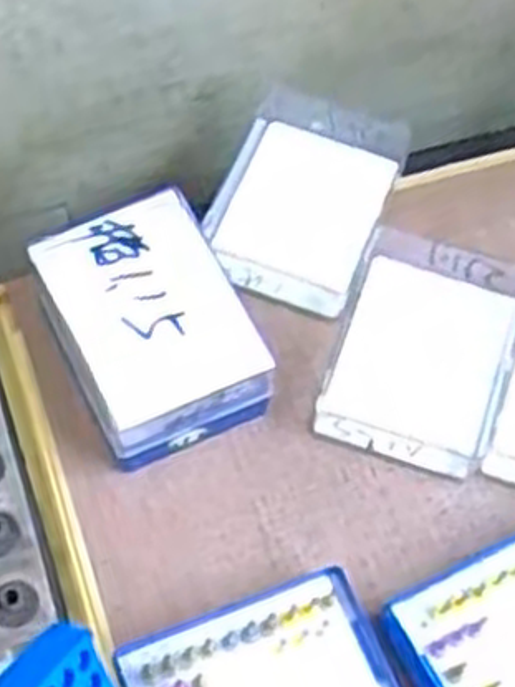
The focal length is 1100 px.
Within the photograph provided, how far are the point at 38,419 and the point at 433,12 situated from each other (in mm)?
318

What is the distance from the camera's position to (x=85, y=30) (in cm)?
57.0

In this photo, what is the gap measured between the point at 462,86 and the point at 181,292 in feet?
0.961

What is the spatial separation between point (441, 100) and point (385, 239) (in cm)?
18.4

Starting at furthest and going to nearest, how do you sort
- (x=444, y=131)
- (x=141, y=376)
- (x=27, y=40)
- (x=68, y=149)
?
1. (x=444, y=131)
2. (x=68, y=149)
3. (x=27, y=40)
4. (x=141, y=376)

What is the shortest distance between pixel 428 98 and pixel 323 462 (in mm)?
285

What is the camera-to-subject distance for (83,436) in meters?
0.513

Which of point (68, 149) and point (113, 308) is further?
point (68, 149)

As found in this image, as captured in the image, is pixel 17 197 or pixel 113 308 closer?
pixel 113 308

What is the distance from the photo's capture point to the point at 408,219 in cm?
60.1

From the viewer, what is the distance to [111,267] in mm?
508

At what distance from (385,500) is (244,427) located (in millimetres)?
75

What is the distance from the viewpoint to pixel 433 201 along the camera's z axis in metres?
0.604

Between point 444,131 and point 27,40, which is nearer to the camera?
point 27,40

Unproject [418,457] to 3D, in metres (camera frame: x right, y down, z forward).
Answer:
(0.075, 0.054, 0.517)

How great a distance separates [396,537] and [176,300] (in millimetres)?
149

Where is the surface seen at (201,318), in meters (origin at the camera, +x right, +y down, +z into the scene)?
(-0.026, -0.011, 0.501)

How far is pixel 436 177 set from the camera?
1.996 feet

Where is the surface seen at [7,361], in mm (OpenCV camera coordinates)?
(-125, 9, 548)

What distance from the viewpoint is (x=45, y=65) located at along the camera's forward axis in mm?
583

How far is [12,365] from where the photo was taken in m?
0.545

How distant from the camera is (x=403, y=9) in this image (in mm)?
625

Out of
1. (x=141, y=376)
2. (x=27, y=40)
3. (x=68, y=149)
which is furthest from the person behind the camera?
(x=68, y=149)
